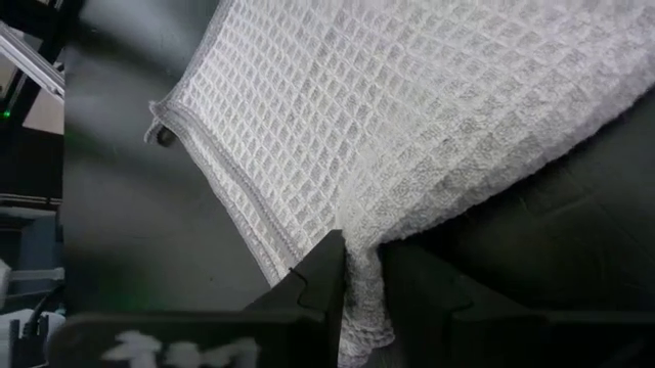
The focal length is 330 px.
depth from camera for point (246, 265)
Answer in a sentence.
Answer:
From the viewpoint of this photo, point (246, 265) is 165 millimetres away.
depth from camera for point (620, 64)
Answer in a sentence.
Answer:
From the viewpoint of this photo, point (620, 64) is 78 millimetres away.
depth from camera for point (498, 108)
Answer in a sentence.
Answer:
From the viewpoint of this photo, point (498, 108) is 86 millimetres away.
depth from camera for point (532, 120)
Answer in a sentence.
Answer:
From the viewpoint of this photo, point (532, 120) is 83 millimetres away.
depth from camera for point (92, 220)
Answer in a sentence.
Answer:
From the viewpoint of this photo, point (92, 220) is 284 millimetres away.
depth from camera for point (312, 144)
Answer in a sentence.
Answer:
From the viewpoint of this photo, point (312, 144) is 134 millimetres away.
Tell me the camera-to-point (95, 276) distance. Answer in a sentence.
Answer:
From the viewpoint of this photo, point (95, 276) is 262 millimetres away.
